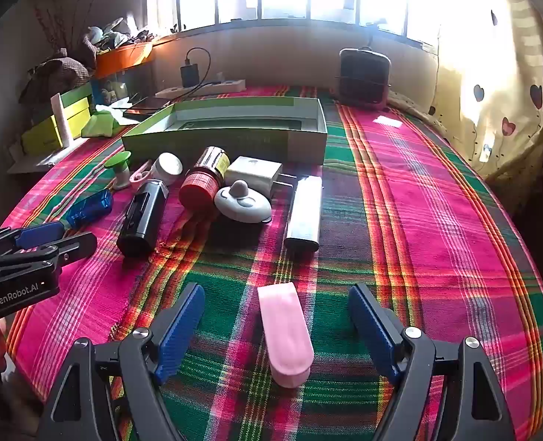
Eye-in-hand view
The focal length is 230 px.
Question: Estimate depth: the spot at (353, 398). A rough figure will do. Don't use digits.
Answer: eight centimetres

Question: So how far away from us is the spot at (194, 220) in this picture? A rough figure will do. Don't use digits.
Answer: seventeen centimetres

Question: Distance of the spot at (227, 66) relative to the spot at (200, 219)? A rough figure will do. Don't use digits.
Answer: sixty-four centimetres

Question: depth of the spot at (200, 219)
A rough figure will do. Don't use digits.
Answer: seventeen centimetres

Question: Checking: how far is the spot at (227, 66) from my camera right now? A rough figure will do. Don't use digits.
Answer: fifty-eight centimetres

Question: How far back from the lens is the spot at (358, 116)? A rough figure will do. Don't use digits.
Answer: thirty-seven centimetres

Question: Camera distance of the spot at (304, 408)? A rough figure will do. Don't use digits.
Answer: eight centimetres

